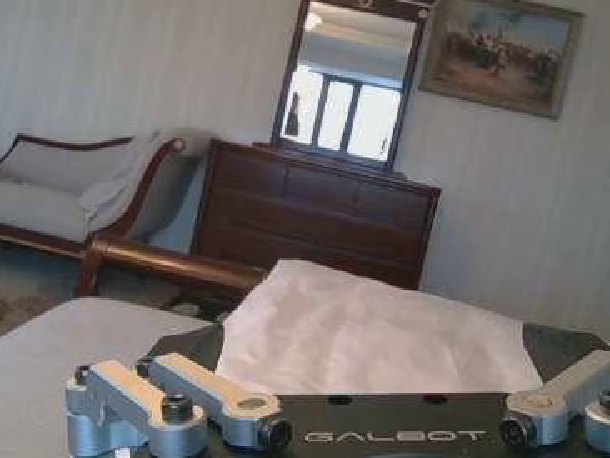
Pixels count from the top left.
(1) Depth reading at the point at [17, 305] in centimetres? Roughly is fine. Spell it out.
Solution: Two hundred eighty-seven centimetres.
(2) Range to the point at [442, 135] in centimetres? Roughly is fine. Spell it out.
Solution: Three hundred sixty-five centimetres.
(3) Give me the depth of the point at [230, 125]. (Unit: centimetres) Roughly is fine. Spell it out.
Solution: Three hundred seventy-two centimetres.
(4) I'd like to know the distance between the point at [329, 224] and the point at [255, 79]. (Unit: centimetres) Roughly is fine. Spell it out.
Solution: One hundred centimetres.
